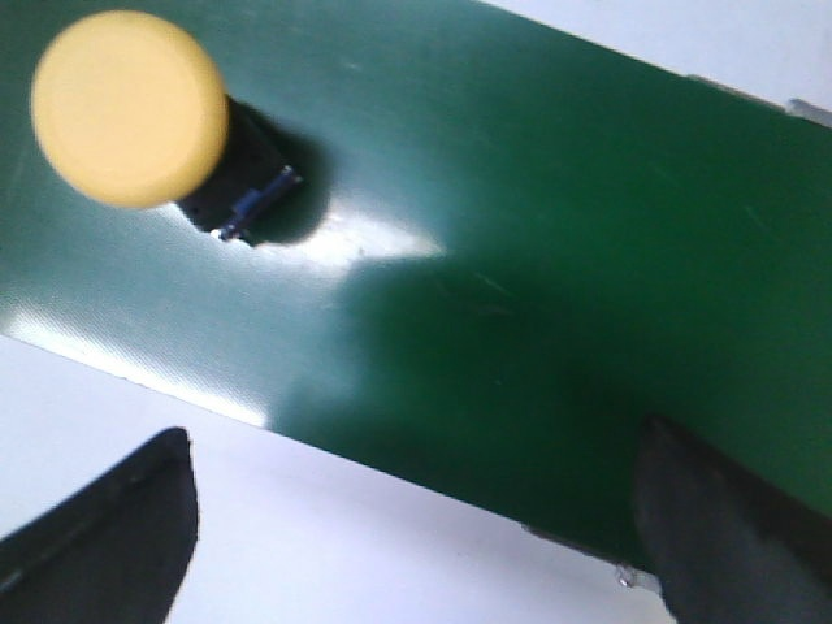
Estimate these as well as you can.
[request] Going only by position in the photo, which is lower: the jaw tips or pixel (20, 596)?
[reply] In the photo, pixel (20, 596) appears lower than the jaw tips.
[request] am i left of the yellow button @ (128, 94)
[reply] no
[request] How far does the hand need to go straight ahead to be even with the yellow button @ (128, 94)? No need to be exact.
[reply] 5 centimeters ahead.
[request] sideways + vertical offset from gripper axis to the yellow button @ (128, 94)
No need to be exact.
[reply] You'd move 6 centimeters to the left and 6 centimeters up.
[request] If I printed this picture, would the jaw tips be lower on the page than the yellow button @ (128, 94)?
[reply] Yes.
